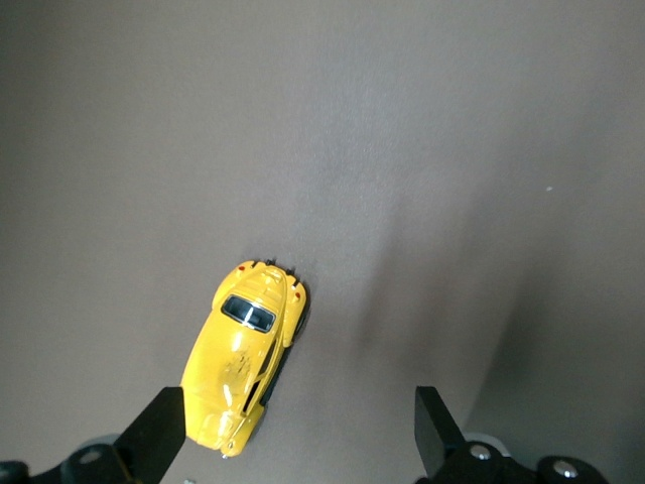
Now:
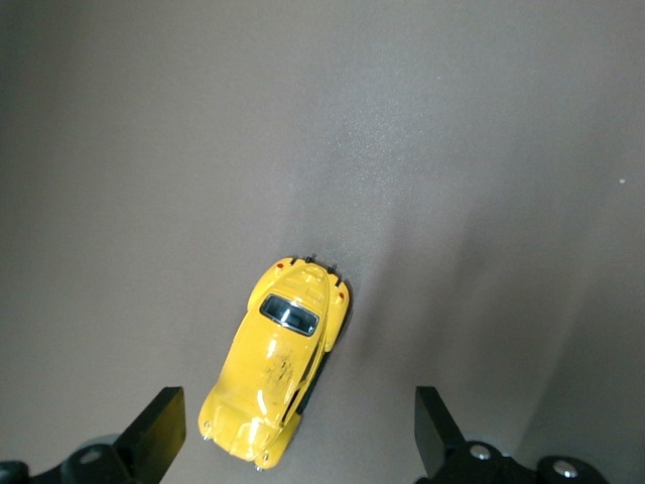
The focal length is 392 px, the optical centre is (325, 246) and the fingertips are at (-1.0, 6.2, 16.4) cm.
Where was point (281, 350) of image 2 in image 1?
[241, 346]
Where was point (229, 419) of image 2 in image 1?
[195, 411]
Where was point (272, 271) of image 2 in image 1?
[234, 274]
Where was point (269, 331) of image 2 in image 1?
[230, 329]
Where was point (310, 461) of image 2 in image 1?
[277, 450]
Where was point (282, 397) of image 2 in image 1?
[242, 389]
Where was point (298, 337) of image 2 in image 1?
[256, 333]
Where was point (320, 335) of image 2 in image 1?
[277, 331]
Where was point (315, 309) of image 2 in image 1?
[273, 308]
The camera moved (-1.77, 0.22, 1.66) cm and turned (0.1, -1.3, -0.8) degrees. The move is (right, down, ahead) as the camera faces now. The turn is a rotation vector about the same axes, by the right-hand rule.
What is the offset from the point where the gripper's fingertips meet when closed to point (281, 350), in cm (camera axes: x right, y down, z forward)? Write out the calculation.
Match in image 1: (241, 346)
Lens distortion: small
With the camera's turn undone = (241, 346) rotated by (-0.1, 1.3, 0.8) degrees = (249, 345)
Disparity in x = 249 − 281 = -32 px
Pixels from centre = 249 − 325 = -76 px
Depth = (focal length × move right − pixels from centre × move ahead) ÷ disparity = (392 × (-1.77) − (-76) × 1.66) ÷ (-32) = (-693.84 − (-126.16)) ÷ (-32) = -567.68 ÷ (-32) = 17.7 cm
Right of the camera = (x − centre x) × depth ÷ focal length = (281 − 325) × 17.7 ÷ 392 = -2.0 cm
Down from the camera = (y − centre y) × depth ÷ focal length = (350 − 246) × 17.7 ÷ 392 = 4.7 cm
From the fingertips = (right, down, depth) − fingertips = (-2.0, 4.7, 17.7) − (-1.0, 6.2, 16.4) = (-1.0, -1.5, 1.3) cm
Between the fingers? maybe
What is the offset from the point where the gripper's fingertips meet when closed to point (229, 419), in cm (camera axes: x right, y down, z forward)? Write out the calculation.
Match in image 1: (195, 411)
Lens distortion: small
With the camera's turn undone = (195, 411) rotated by (-0.1, 1.3, 0.8) degrees = (202, 409)
Disparity in x = 202 − 229 = -27 px
Pixels from centre = 202 − 325 = -123 px
Depth = (focal length × move right − pixels from centre × move ahead) ÷ disparity = (392 × (-1.77) − (-123) × 1.66) ÷ (-27) = (-693.84 − (-204.18)) ÷ (-27) = -489.66 ÷ (-27) = 18.1 cm
Right of the camera = (x − centre x) × depth ÷ focal length = (229 − 325) × 18.1 ÷ 392 = -4.4 cm
Down from the camera = (y − centre y) × depth ÷ focal length = (419 − 246) × 18.1 ÷ 392 = 8.0 cm
From the fingertips = (right, down, depth) − fingertips = (-4.4, 8.0, 18.1) − (-1.0, 6.2, 16.4) = (-3.4, 1.8, 1.7) cm
Between the fingers? no
